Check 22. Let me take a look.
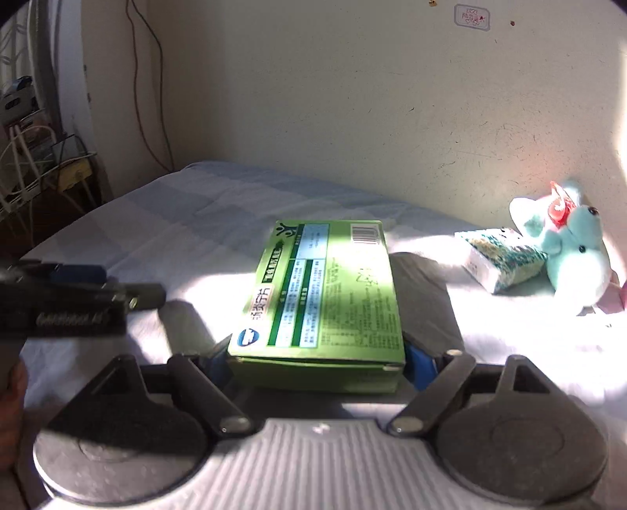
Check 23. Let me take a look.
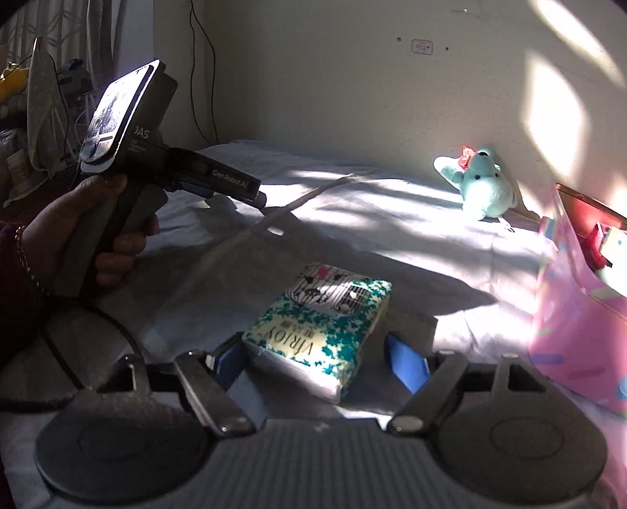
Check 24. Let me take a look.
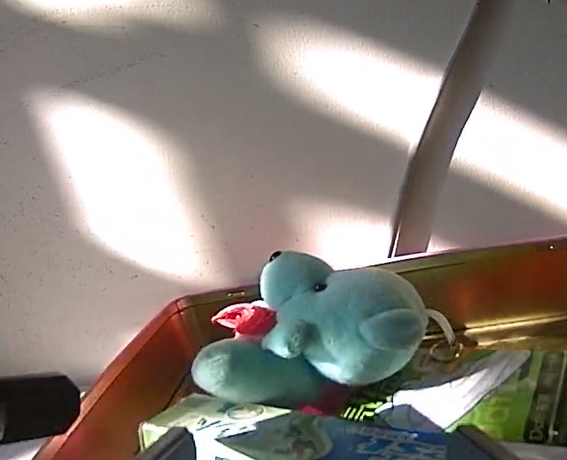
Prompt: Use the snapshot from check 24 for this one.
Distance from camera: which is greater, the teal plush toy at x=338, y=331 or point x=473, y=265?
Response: point x=473, y=265

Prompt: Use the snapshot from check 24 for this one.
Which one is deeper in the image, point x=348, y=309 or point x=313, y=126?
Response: point x=313, y=126

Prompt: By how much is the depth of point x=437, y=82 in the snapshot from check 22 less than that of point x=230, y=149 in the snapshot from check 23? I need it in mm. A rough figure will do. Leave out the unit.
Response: 320

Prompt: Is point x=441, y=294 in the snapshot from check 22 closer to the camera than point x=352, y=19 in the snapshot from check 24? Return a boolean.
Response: true

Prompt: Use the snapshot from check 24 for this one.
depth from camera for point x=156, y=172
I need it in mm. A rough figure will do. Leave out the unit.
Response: 396

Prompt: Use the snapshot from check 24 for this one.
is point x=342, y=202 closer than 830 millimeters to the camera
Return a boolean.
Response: true

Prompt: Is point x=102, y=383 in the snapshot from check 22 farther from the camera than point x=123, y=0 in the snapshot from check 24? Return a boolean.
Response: false

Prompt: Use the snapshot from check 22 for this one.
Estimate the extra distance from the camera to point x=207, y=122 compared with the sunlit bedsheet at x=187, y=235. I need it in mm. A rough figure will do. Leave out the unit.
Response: 155

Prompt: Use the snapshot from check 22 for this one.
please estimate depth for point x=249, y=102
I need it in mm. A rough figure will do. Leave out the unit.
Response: 349

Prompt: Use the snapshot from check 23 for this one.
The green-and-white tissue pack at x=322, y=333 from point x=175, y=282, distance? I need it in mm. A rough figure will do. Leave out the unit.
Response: 137

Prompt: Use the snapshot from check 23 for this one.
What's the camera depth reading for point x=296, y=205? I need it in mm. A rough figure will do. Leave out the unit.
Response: 311

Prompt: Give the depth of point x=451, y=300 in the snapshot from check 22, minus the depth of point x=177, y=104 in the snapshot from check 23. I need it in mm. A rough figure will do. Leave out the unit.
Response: -406

